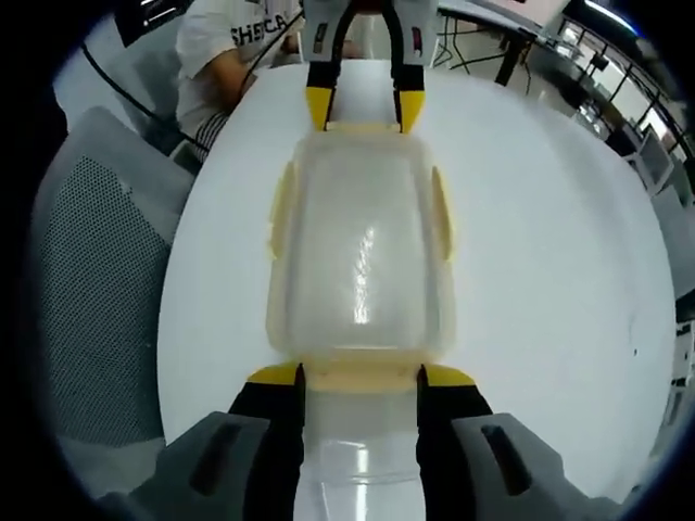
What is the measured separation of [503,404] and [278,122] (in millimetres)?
353

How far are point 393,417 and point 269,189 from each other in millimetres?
205

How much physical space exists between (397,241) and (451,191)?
0.244 ft

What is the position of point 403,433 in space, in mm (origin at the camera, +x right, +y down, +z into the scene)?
(33, 115, 124)

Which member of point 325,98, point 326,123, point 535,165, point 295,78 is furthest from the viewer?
point 295,78

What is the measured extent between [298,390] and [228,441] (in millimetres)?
41

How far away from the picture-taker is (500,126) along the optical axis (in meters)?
0.22

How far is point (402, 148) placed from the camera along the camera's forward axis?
7.56 inches

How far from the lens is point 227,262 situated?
16.5 centimetres

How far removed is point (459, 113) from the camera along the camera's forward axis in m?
0.23

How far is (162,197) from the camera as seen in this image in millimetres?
175

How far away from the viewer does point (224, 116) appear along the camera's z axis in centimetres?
41.1

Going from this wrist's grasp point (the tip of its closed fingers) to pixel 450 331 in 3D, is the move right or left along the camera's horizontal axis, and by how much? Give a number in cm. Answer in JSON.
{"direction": "right", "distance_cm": 5.4}

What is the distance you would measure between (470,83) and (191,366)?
1.753 ft

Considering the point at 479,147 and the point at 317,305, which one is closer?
the point at 317,305

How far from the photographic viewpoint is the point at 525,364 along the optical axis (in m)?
0.13

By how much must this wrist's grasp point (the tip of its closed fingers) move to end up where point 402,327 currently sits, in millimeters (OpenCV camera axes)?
(19, -15, 17)

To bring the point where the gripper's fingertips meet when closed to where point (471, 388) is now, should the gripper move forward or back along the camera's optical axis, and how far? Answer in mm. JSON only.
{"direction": "back", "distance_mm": 54}

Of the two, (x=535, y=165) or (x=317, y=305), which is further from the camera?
(x=535, y=165)

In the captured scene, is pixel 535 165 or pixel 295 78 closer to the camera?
pixel 535 165

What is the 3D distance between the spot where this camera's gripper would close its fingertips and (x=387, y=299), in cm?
4.1

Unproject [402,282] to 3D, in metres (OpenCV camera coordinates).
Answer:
(0.032, 0.012, 0.154)

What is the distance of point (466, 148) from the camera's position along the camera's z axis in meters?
0.20

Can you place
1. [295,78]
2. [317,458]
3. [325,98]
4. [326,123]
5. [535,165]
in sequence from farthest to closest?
[295,78], [535,165], [326,123], [325,98], [317,458]

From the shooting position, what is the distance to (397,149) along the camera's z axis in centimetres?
19.1

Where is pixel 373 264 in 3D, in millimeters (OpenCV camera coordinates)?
(12, -1, 158)

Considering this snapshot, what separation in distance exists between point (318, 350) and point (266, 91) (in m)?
0.35
